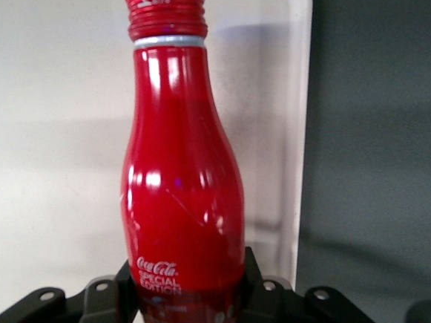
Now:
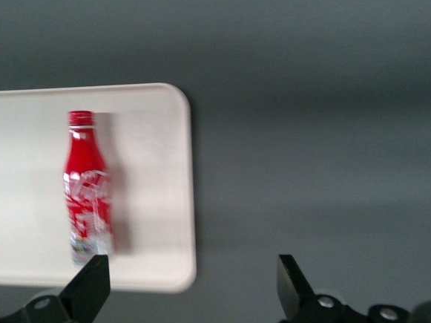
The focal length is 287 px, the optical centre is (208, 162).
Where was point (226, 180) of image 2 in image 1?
[401, 192]
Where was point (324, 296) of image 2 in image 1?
on the gripper
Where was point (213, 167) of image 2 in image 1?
[370, 158]
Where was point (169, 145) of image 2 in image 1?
[265, 102]
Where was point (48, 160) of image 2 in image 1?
[18, 128]
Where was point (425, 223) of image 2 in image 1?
out of view
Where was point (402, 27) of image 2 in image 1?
out of view
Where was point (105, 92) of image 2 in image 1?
out of view
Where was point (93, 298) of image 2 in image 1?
on the gripper
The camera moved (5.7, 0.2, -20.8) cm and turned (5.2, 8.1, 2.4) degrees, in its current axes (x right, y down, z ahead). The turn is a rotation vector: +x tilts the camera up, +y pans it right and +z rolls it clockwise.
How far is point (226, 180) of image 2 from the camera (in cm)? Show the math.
Match in image 1: (401, 192)
Lens distortion: small
With the camera's turn undone = (401, 192) rotated by (-5.2, -8.1, -2.4) degrees = (350, 208)
Parallax in x = 350 - 226 = 124 px
Pixels from centre = 350 - 208 = 142 px
Depth = (focal length * move right - pixels from centre * move ahead) / parallax = (287 * 5.7 - 142 * (-20.8)) / 124 = (1635.9 - (-2953.6)) / 124 = 4589.5 / 124 = 37.0 cm
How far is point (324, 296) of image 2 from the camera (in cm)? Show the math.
Match in image 1: it moves with the camera, so can't triangulate
Depth by eye: about 9.7 cm
